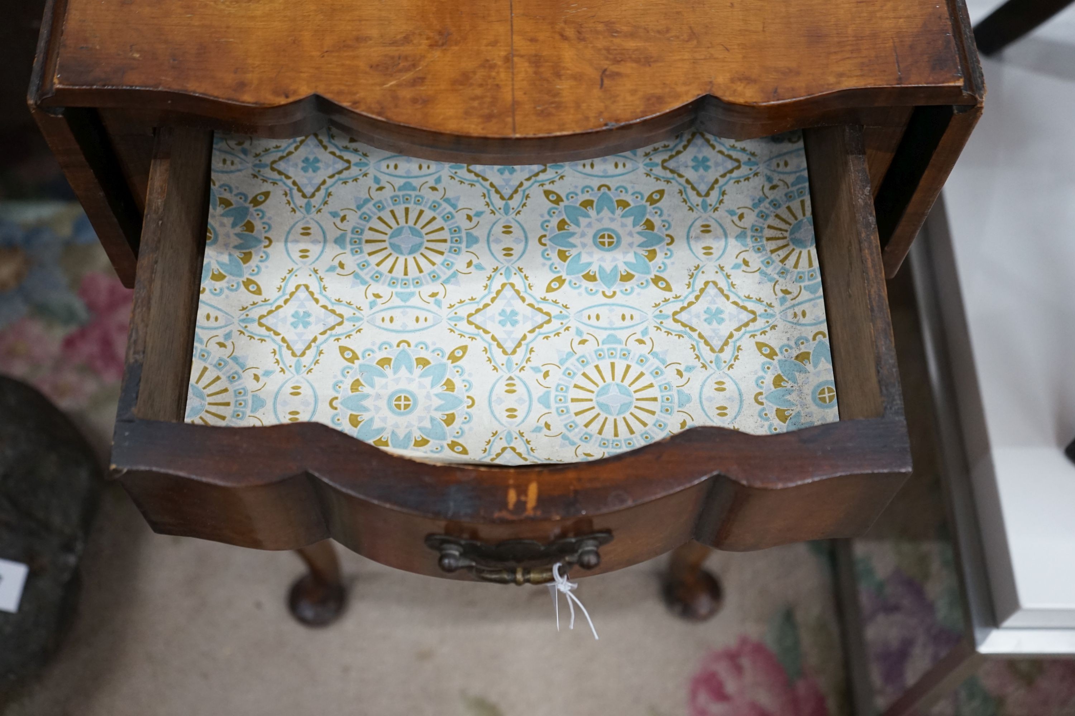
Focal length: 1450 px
- Seen from the camera, which is farther off, the cabriole leg near (318, 586) or the brass drawer handle? Use a full sentence.
- When the cabriole leg near (318, 586) and the brass drawer handle are compared by camera distance, the farther is the cabriole leg.
- Could you work out the distance between the cabriole leg near (318, 586) and the patterned drawer liner paper near (510, 296) (centimeters)? Use a full sentence.
- Between the cabriole leg near (318, 586) and the patterned drawer liner paper near (510, 296), the distance is 31.8 cm.
- Next: overall length of the patterned drawer liner paper. Report lengths in centimeters. Use a full sentence.
- The true length of the patterned drawer liner paper, not its pixel size, is 30.8 cm.
- Quick one: depth of the patterned drawer liner paper (centimeters)? Use a full sentence.
- From where the picture was taken, the patterned drawer liner paper is about 72.7 cm away.
